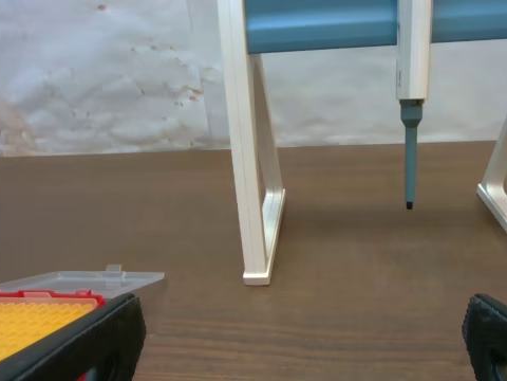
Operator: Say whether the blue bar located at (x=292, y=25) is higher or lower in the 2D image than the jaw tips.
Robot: higher
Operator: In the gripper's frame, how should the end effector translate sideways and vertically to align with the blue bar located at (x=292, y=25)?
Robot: left by 14 mm and up by 60 mm
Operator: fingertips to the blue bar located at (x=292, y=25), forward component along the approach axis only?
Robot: 235 mm
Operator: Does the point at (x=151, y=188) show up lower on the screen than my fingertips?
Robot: no
